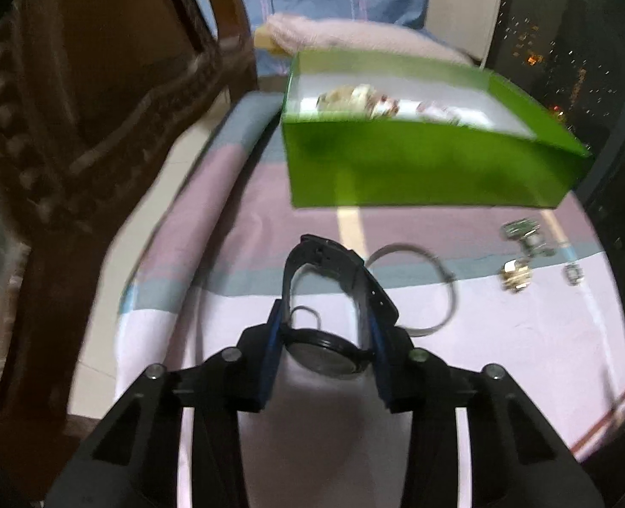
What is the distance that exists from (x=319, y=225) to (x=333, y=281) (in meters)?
0.043

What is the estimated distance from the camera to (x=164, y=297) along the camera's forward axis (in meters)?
0.105

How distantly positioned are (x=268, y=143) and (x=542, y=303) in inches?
10.60

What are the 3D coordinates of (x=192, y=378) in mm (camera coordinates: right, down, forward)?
(-38, 40, 70)

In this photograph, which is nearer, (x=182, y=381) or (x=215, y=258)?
(x=182, y=381)

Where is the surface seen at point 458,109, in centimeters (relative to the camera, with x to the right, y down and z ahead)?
(20.5, -20.1, 28.3)

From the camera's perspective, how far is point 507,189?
0.166 m

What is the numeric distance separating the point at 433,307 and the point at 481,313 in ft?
0.110

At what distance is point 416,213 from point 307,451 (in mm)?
169

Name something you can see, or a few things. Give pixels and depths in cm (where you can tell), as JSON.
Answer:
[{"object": "open green box", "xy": [409, 169], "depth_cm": 15.5}, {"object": "black watch", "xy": [324, 344], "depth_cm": 8.9}, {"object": "thin metal bangle", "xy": [434, 293]}, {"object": "carved wooden chair", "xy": [90, 118]}]

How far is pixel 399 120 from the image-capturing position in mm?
125

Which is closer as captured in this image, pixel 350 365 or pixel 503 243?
pixel 350 365

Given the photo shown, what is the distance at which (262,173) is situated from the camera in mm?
206

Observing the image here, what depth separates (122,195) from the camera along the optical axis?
0.316 ft

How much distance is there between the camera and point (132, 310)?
9.5cm

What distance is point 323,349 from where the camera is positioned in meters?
0.090

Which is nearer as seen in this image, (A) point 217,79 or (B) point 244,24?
(A) point 217,79

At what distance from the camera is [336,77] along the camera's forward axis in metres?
0.269
